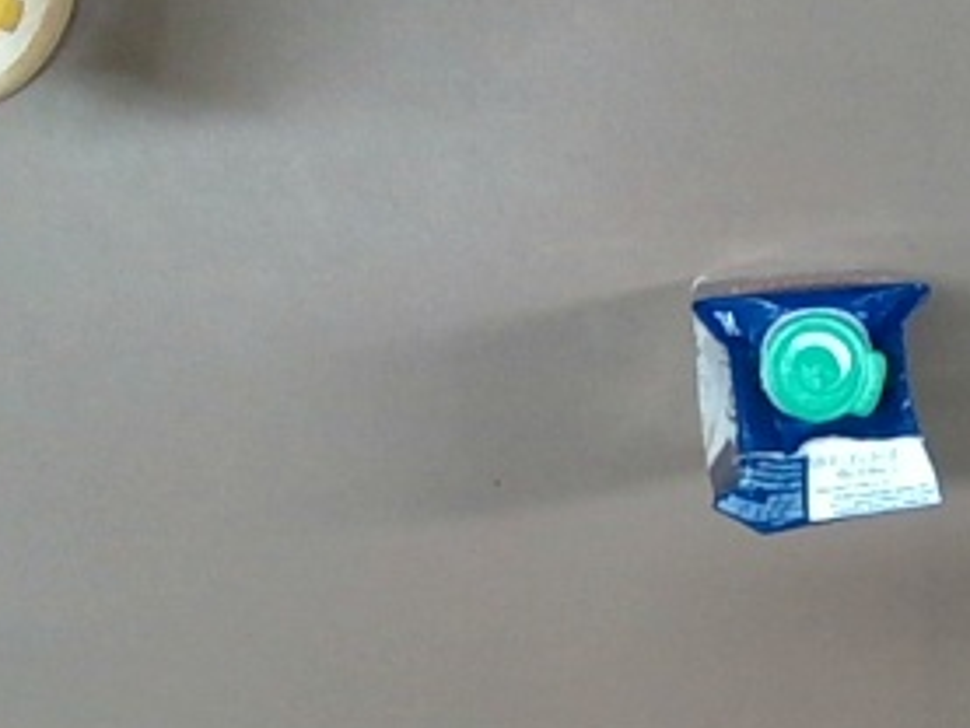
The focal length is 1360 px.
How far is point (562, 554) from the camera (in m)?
0.612
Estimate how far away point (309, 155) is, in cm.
58.3
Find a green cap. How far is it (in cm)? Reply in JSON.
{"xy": [824, 376], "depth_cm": 39.4}
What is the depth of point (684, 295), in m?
0.591
